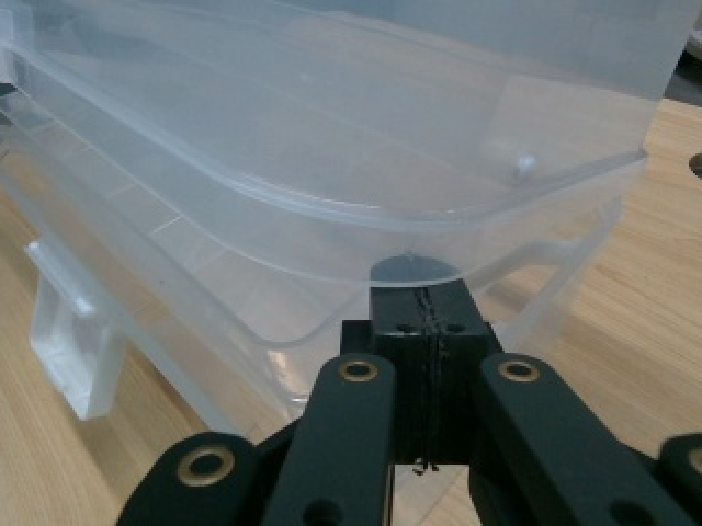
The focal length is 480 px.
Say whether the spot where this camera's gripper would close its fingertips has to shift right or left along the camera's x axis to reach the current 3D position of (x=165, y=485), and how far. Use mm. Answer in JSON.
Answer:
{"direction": "left", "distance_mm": 34}

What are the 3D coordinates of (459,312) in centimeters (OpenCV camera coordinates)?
(2.1, 0.9, 9.1)

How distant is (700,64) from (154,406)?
6.641ft

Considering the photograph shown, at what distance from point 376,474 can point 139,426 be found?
24.3 cm

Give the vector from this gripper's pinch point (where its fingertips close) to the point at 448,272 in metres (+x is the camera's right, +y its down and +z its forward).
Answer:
(0.010, -0.006, 0.000)

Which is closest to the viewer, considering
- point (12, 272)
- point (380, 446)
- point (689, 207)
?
point (380, 446)

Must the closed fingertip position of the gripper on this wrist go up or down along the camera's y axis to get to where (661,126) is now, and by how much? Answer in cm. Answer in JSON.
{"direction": "up", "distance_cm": 12.7}

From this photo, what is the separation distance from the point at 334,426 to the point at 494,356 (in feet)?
0.099

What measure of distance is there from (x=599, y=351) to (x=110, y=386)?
24.7cm

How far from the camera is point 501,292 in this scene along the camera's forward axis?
28.5 cm

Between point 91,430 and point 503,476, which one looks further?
point 91,430

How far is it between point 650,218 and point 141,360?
34.7 centimetres

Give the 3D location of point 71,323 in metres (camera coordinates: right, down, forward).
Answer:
(-0.129, 0.028, 0.223)

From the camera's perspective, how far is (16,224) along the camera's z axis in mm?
399

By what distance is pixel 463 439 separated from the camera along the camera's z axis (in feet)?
0.263

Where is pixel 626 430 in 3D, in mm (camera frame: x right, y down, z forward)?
(134, 81, 224)

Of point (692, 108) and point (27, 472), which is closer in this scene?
point (27, 472)

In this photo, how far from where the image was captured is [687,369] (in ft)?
0.796

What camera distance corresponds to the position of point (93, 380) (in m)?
0.208

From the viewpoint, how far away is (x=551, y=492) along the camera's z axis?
50mm

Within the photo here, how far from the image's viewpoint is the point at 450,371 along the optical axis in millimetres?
82

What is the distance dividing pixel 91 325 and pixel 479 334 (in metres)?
0.180

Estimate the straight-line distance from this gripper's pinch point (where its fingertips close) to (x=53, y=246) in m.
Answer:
0.185

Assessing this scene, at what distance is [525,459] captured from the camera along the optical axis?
5.6 cm

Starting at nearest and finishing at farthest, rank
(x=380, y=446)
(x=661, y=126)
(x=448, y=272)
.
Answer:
(x=380, y=446)
(x=448, y=272)
(x=661, y=126)

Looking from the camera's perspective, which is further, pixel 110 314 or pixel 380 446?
pixel 110 314

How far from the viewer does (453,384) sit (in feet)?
0.267
